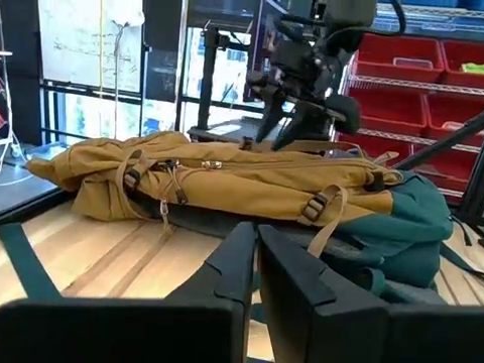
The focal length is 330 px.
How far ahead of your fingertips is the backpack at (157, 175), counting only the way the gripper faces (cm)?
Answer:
About 32.0 centimeters along the axis.
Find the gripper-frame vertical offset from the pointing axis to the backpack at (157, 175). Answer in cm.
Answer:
Go 8.3 centimeters down.
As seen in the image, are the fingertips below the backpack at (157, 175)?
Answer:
Yes.
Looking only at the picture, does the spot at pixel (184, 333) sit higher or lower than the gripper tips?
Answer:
The spot at pixel (184, 333) is lower in the picture.
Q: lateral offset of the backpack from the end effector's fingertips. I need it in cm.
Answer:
Maybe 10.1 centimeters to the left.
